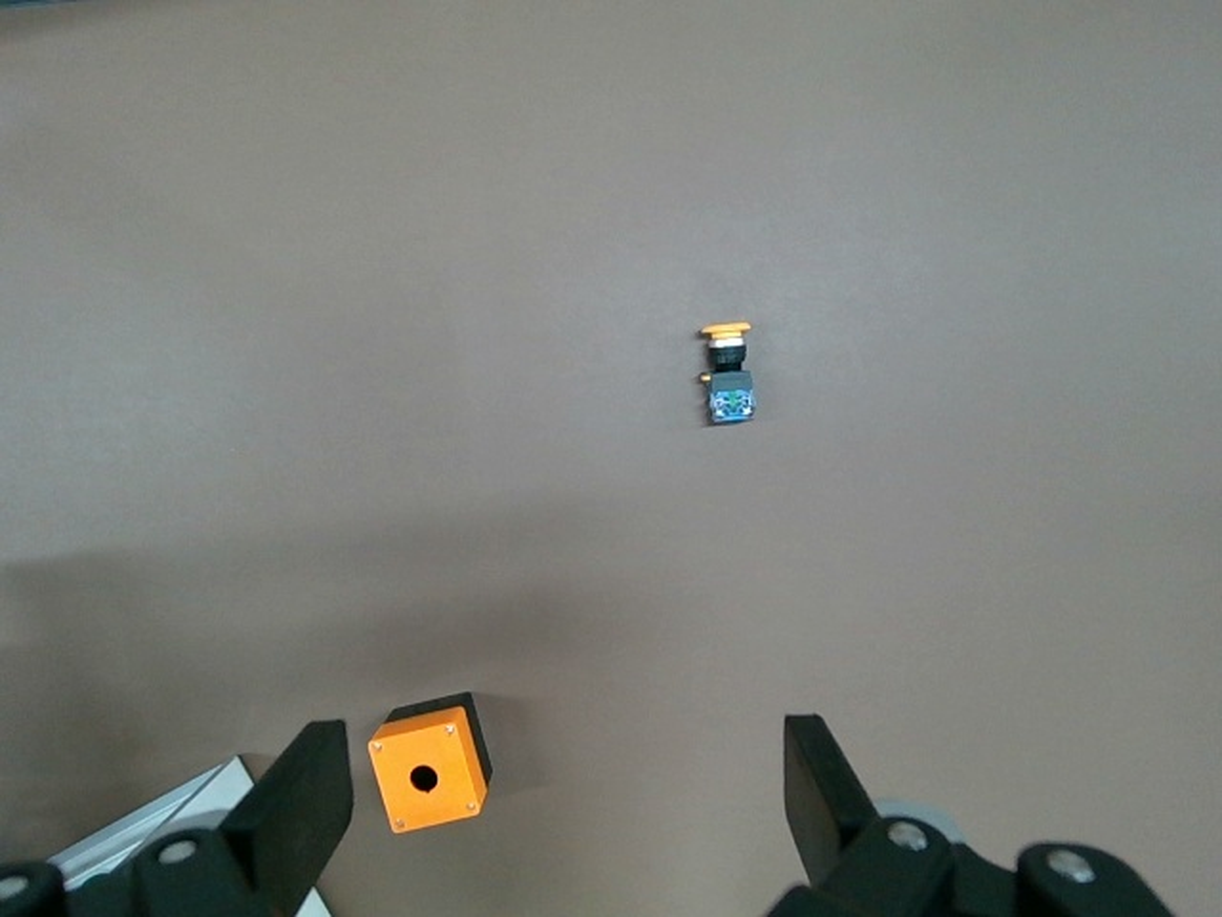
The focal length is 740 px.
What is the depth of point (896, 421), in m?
0.61
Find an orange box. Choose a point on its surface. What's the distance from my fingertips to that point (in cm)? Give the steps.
Where the fingertips would meet: at (566, 730), depth: about 16.4 cm
Orange box: at (426, 753), depth: about 57.2 cm
Forward = object depth - fingertip depth = 57.2 - 16.4 = 40.8 cm
Right of the fingertips: about -13.6 cm
Down from the fingertips: about 16.7 cm
Straight-line distance = sqrt(forward^2 + right^2 + down^2) = sqrt(40.8^2 + (-13.6)^2 + 16.7^2) = 46.1 cm
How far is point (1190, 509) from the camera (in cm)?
61.0
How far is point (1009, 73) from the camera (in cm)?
58.0
